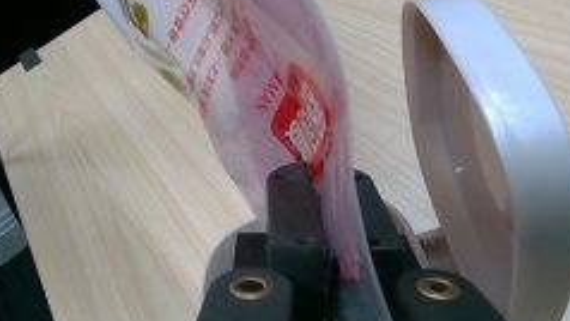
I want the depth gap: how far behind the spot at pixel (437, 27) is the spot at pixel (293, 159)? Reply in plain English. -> Roughly 2.2 cm.
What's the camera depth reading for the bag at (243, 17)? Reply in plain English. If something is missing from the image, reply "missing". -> 11.9 cm from the camera.
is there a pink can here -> No
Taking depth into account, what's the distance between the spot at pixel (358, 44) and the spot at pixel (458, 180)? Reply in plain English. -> approx 27.0 cm
